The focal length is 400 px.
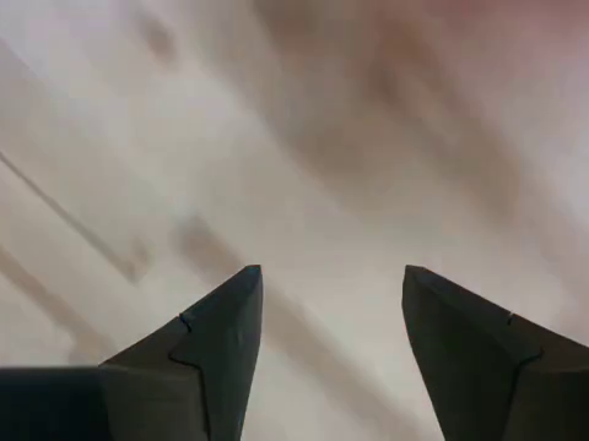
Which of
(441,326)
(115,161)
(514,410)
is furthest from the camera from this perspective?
(115,161)

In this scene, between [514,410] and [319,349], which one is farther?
[319,349]

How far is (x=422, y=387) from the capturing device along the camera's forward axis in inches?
6.56

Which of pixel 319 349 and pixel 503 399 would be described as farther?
pixel 319 349

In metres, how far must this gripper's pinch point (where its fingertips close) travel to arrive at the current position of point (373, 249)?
0.050

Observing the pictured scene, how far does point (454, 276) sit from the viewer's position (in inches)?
6.02

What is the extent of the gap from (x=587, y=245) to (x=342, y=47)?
11.3cm

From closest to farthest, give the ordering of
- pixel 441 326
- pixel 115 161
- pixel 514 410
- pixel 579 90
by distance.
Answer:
pixel 514 410 < pixel 441 326 < pixel 579 90 < pixel 115 161

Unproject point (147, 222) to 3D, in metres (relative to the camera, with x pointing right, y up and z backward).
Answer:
(-0.060, -0.001, -0.166)

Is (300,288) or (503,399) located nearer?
(503,399)

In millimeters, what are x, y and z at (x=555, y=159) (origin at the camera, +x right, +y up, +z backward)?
(91, 21, -137)

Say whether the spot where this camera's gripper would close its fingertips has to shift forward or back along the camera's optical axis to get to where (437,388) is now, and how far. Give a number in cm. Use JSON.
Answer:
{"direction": "back", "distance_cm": 2.3}

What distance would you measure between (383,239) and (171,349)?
0.106 m

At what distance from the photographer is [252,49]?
143 mm

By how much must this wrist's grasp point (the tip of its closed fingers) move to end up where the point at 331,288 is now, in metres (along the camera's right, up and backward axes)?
(0.003, -0.009, -0.053)

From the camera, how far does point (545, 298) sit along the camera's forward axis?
0.150 meters

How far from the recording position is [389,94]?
0.460 ft

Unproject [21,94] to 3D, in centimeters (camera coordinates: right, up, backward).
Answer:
(-10.9, 5.0, -16.0)

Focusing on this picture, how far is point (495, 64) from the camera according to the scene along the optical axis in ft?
0.436

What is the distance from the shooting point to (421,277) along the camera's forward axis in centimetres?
9.6

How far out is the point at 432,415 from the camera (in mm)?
170

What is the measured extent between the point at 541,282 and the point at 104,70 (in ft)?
0.603

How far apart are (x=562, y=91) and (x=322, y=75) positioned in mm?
81

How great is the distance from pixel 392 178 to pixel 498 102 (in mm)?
44

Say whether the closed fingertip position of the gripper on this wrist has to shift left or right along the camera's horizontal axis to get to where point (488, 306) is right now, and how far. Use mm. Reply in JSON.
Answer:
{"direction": "right", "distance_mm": 26}

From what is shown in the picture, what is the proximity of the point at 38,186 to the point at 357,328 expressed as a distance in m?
0.146

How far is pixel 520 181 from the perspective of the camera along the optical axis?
0.462 ft
